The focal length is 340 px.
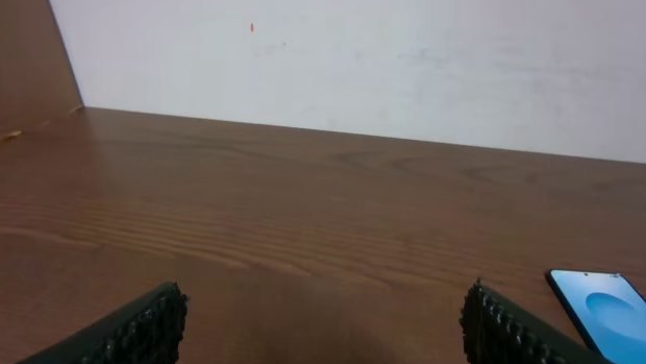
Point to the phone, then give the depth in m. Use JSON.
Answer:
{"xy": [615, 319], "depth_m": 0.287}

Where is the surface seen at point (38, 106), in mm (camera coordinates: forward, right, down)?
(578, -486, -128)

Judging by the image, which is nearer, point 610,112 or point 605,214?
point 605,214

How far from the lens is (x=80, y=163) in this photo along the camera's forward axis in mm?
483

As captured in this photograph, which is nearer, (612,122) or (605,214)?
(605,214)

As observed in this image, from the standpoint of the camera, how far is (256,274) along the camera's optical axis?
322mm

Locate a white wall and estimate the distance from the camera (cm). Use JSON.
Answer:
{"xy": [356, 56], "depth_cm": 55.0}

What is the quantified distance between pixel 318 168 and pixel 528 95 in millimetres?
367

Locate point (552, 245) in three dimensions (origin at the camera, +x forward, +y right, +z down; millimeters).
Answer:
(377, 261, 72)

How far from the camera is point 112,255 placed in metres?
0.334

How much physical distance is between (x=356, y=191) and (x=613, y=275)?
286mm

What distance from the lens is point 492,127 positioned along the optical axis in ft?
1.905

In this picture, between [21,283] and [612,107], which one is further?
[612,107]

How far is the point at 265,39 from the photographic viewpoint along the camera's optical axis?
1.821 ft

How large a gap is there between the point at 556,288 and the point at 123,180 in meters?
0.515

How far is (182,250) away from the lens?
13.53 inches

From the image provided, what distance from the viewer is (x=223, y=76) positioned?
596mm

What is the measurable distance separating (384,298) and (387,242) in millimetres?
77

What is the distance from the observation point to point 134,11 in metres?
0.560
